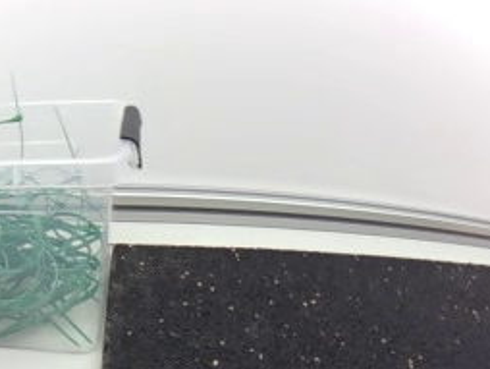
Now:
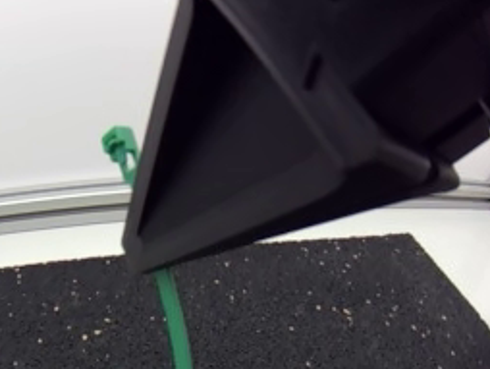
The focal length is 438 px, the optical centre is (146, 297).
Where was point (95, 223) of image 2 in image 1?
[283, 227]
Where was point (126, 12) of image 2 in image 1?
[324, 60]
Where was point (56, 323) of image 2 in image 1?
[280, 292]
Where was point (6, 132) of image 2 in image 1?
[216, 138]
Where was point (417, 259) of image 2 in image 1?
out of view
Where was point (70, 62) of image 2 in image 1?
[277, 91]
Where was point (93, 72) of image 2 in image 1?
[293, 103]
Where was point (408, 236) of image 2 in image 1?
out of view
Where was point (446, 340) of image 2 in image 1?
out of view
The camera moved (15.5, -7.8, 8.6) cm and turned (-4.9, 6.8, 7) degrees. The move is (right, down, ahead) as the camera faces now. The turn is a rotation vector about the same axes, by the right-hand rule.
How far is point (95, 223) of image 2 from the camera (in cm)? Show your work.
In image 1: (283, 227)
Lens distortion: too large to triangulate
Depth by eye ≈ 49.6 cm
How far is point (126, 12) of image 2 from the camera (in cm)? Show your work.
In image 1: (324, 60)
Lens distortion: too large to triangulate
Depth by eye ≈ 38.3 cm
